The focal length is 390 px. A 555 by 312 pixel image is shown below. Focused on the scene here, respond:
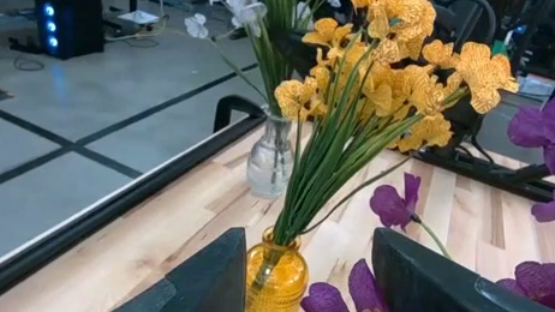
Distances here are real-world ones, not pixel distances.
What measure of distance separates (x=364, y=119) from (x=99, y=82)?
3.077m

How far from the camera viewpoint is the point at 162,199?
0.538 meters

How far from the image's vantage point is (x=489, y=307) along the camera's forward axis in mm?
61

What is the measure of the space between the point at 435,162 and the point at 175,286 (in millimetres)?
810

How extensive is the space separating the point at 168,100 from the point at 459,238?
8.508 ft

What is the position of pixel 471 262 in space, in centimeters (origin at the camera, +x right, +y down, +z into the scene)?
(27.5, 15.1, 54.4)

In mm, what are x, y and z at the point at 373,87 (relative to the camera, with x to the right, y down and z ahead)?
(55, -40, 228)

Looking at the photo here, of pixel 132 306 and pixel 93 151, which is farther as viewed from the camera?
pixel 93 151

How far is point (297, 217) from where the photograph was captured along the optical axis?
0.299 metres

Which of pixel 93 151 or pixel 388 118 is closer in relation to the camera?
pixel 388 118

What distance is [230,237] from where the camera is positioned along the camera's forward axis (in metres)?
0.098

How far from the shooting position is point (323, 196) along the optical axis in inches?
11.13

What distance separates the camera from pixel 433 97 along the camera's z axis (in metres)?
0.225

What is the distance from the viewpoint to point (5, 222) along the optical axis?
5.019ft

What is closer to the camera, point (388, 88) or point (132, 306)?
point (132, 306)

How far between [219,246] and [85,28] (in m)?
3.784

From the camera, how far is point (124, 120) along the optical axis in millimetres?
2479
